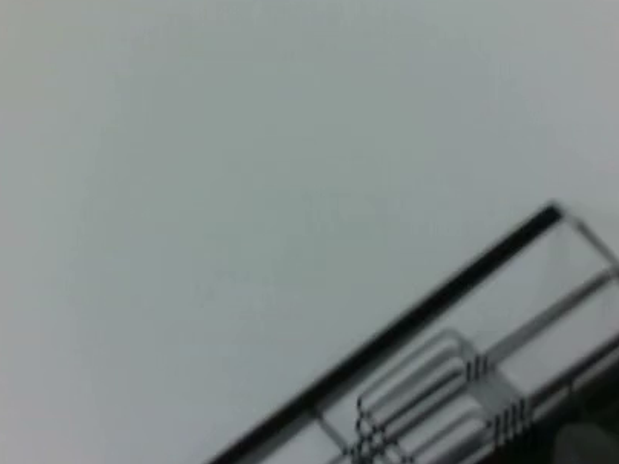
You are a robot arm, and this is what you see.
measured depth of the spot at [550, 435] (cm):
51.2
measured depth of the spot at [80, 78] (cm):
53.6
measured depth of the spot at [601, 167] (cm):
53.9
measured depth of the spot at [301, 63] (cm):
52.9
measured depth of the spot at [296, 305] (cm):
58.3
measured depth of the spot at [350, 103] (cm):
53.5
